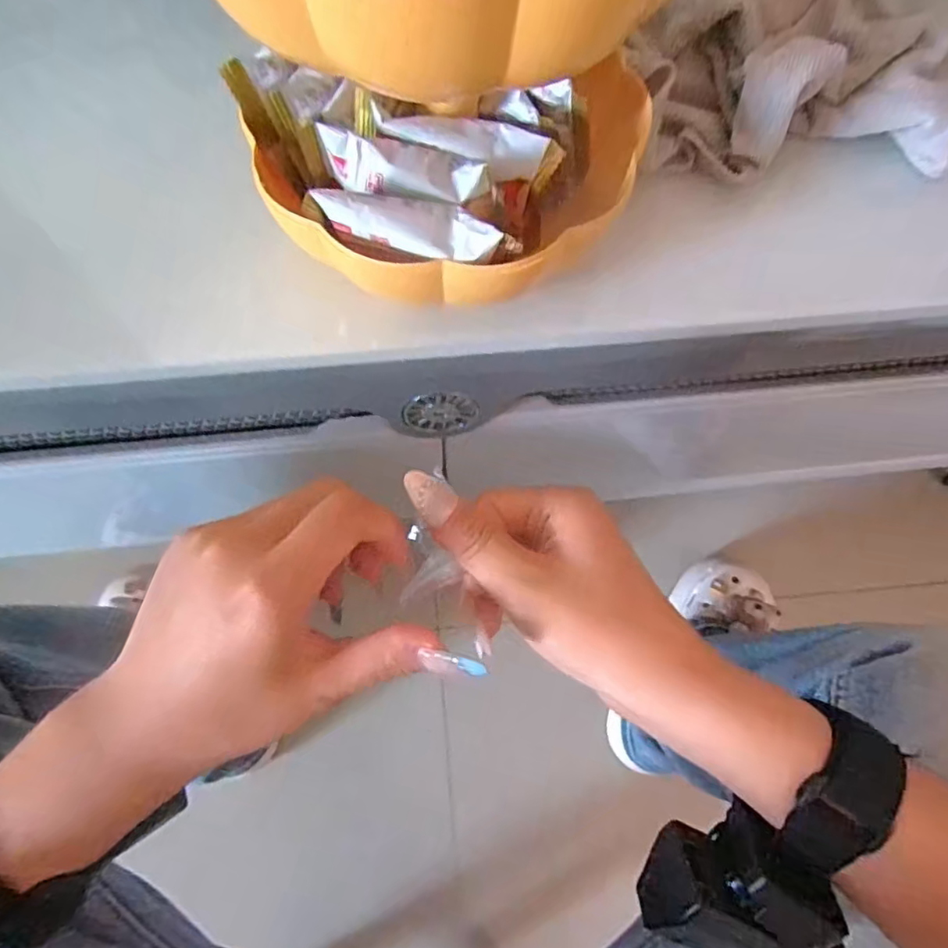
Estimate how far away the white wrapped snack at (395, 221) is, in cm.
24.5
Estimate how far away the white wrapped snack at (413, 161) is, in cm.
25.6
